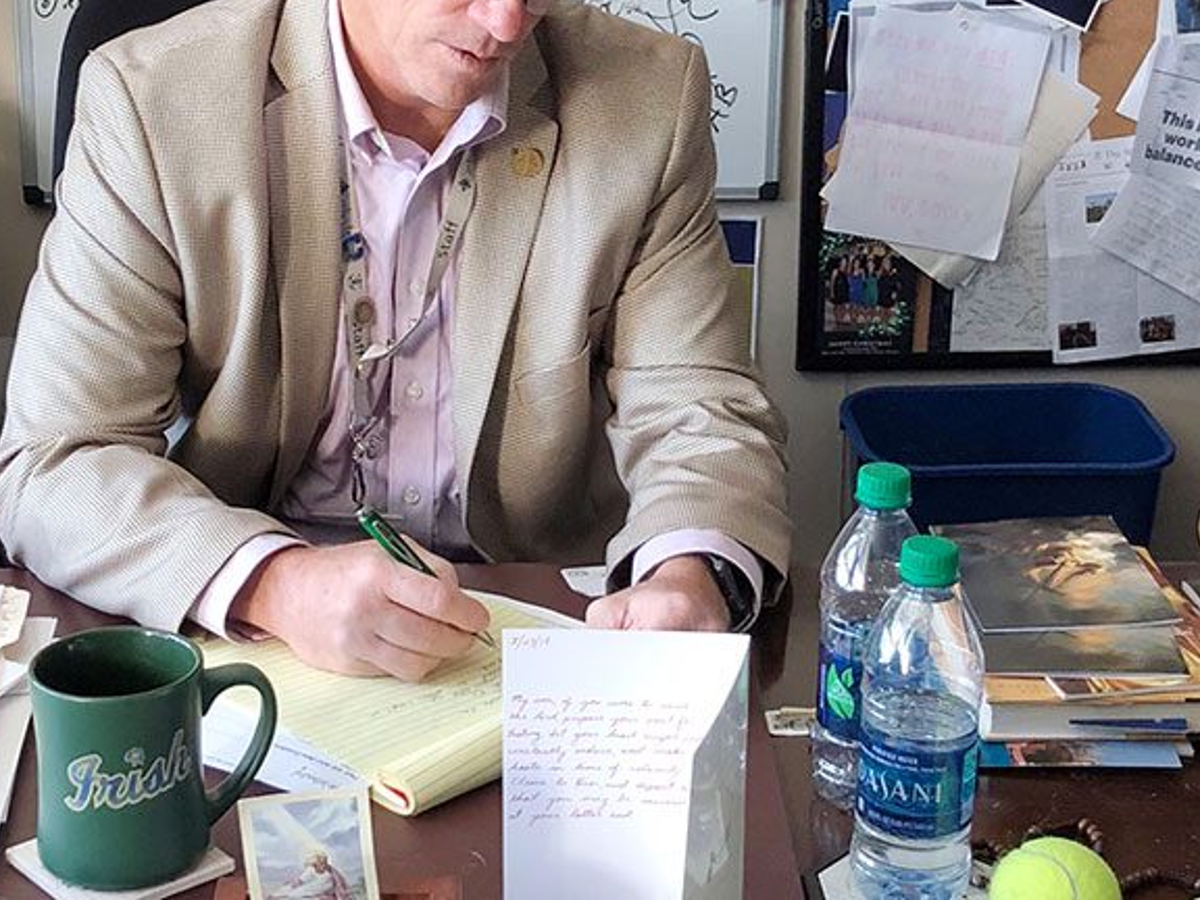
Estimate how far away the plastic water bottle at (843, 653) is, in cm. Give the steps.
Endpoints: (899, 464), (819, 794)
True size ≈ 19.9 cm
Size in pixels = √((899 - 819)² + (794 - 464)²) = 340 px
Focal length ≈ 1970 px
Distance = focal length × true size / size in pixels = 1970 × 19.9 / 340 = 115.3 cm
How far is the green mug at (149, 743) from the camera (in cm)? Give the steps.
Endpoints: (142, 626), (142, 889)
True size ≈ 13.3 cm
Size in pixels = 889 - 626 = 263 px
Distance = focal length × true size / size in pixels = 1970 × 13.3 / 263 = 99.6 cm
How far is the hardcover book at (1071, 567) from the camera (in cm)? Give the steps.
Endpoints: (935, 531), (1177, 620)
True size ≈ 17.2 cm
Size in pixels = √((1177 - 935)² + (620 - 531)²) = 258 px
Distance = focal length × true size / size in pixels = 1970 × 17.2 / 258 = 131.3 cm
